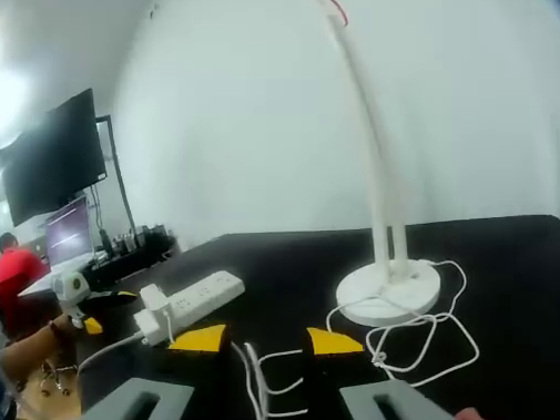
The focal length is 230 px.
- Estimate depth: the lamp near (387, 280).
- Close to 277mm.
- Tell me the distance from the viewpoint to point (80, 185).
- Depth: 605mm.
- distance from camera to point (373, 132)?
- It's 253mm away.
